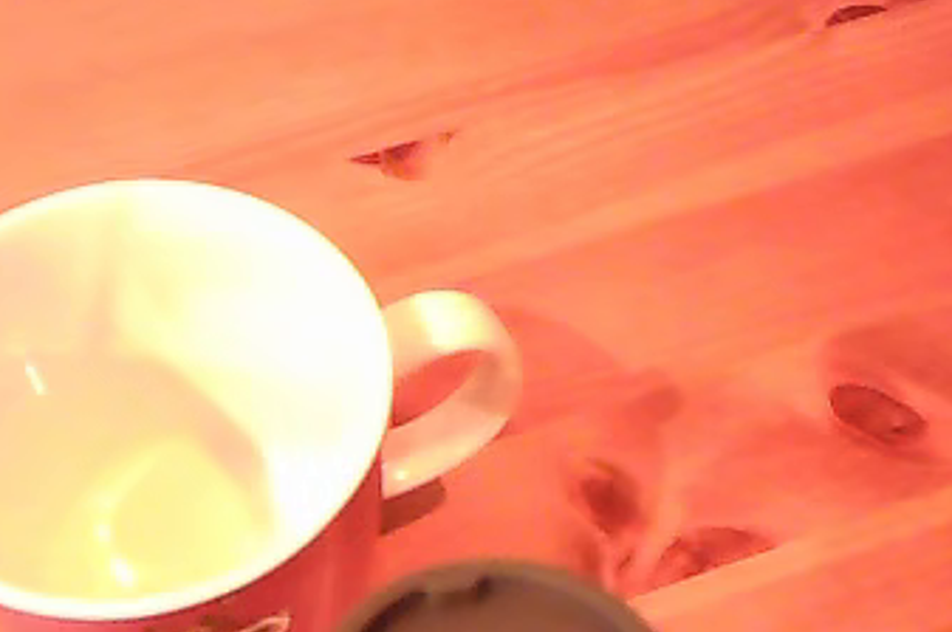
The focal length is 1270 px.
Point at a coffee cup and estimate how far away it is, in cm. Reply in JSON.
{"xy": [137, 416], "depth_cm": 26.5}
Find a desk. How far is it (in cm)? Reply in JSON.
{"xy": [942, 150], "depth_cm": 33.8}
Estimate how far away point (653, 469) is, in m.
0.290
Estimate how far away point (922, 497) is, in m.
0.287
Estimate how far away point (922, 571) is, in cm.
27.9
